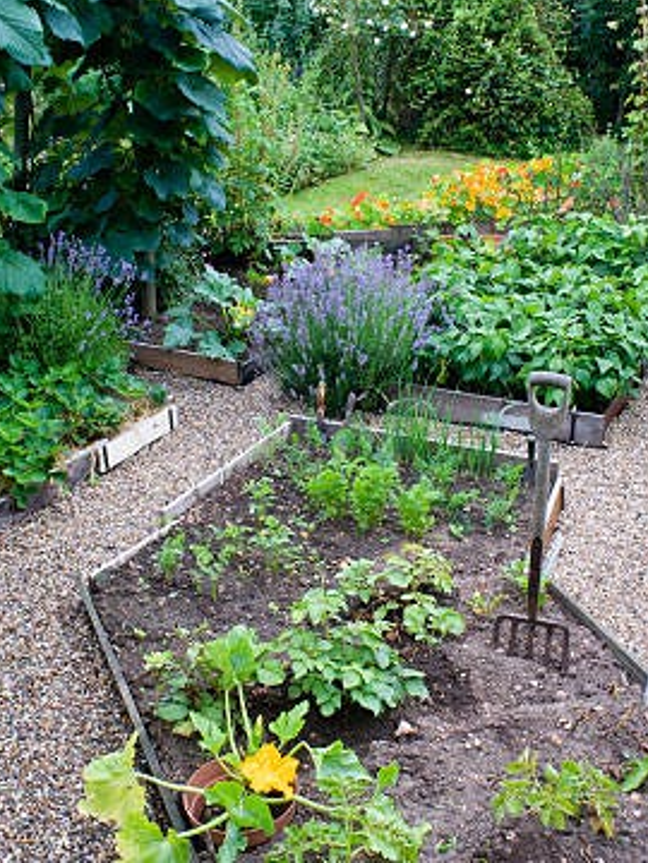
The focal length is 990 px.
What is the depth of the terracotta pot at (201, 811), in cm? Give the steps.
Edges: (187, 779), (281, 832)
Physical size ≈ 22.4 cm
Size in the image = √((281 − 187)² + (832 − 779)²) = 108 px
Depth = focal length × physical size ÷ size in the image = 990 × 22.4 ÷ 108 = 205.3 cm
